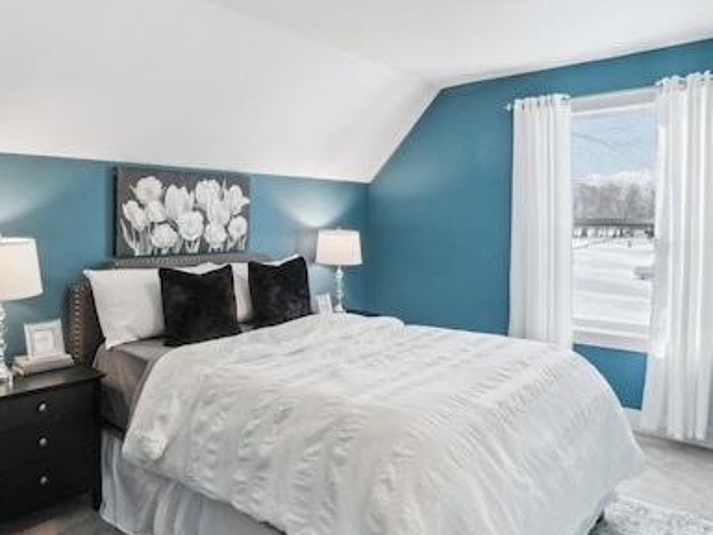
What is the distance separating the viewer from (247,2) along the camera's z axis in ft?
8.69

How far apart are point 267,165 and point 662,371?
2943 millimetres

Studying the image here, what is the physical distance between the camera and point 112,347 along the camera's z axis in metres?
2.71

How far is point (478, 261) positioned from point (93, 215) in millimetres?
2993

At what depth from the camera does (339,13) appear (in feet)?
9.48

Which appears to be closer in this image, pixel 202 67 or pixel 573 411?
pixel 573 411

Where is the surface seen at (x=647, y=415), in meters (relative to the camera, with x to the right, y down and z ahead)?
(1.80, 0.92, 3.88)

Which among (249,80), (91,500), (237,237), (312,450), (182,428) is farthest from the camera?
(237,237)

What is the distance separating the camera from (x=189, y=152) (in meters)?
3.45

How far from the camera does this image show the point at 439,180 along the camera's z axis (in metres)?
4.76

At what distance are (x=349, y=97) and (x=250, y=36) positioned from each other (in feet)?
3.84

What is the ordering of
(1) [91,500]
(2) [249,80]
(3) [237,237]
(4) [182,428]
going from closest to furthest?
1. (4) [182,428]
2. (1) [91,500]
3. (2) [249,80]
4. (3) [237,237]

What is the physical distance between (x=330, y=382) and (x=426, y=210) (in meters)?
2.98

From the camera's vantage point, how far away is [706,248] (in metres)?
3.65

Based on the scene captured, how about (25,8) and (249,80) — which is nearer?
(25,8)

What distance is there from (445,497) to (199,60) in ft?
8.14

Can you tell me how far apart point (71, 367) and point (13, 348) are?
0.34m

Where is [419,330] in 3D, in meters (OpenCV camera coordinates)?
(0.32, 0.34, 3.11)

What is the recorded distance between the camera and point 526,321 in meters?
4.32

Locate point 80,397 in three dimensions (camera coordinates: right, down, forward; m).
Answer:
(-1.29, 0.61, 2.44)

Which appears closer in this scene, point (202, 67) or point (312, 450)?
point (312, 450)

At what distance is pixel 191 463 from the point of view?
211 centimetres

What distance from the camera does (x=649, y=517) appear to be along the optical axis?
9.58 ft
